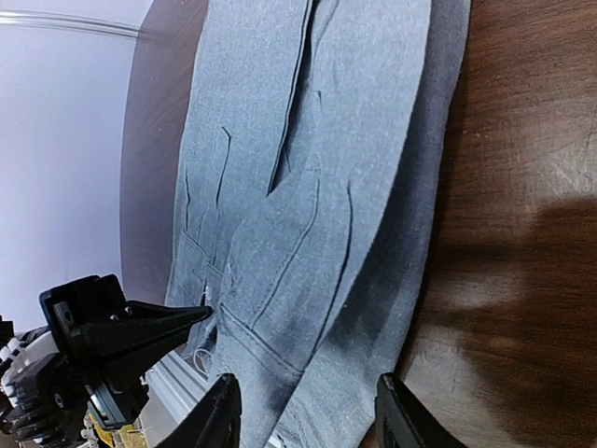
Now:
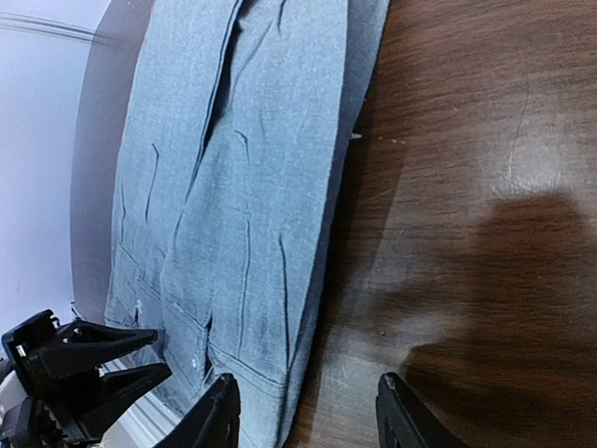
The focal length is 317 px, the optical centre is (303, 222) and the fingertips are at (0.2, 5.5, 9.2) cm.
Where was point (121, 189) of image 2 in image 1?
[185, 176]
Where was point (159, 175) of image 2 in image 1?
[232, 156]
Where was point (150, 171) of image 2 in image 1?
[221, 154]
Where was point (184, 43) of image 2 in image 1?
[253, 26]
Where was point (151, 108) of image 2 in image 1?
[218, 93]
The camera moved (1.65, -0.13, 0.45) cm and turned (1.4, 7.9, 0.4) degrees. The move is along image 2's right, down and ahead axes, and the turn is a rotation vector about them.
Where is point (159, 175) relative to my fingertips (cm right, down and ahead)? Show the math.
Match in image 1: (232, 156)
Lens distortion: too large to triangulate
Depth ≈ 19.9 cm
Right of the camera ≈ -9.8 cm
Down from the camera ≈ -3.2 cm
From the fingertips = (right, down, depth) - fingertips = (-9.8, -3.2, 19.9) - (0.2, 5.5, 9.2) = (-10.0, -8.7, 10.7) cm
Would closing now pinch that exact spot? no
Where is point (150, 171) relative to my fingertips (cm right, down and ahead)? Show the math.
Match in image 1: (221, 154)
Lens distortion: too large to triangulate
Depth ≈ 21.0 cm
Right of the camera ≈ -11.1 cm
Down from the camera ≈ -3.7 cm
From the fingertips = (right, down, depth) - fingertips = (-11.1, -3.7, 21.0) - (0.2, 5.5, 9.2) = (-11.3, -9.2, 11.8) cm
Would closing now pinch that exact spot? no
